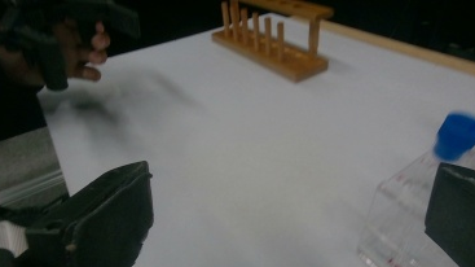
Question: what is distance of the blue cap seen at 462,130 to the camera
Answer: About 4.8 inches.

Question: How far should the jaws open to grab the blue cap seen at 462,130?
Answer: About 0.6 inches.

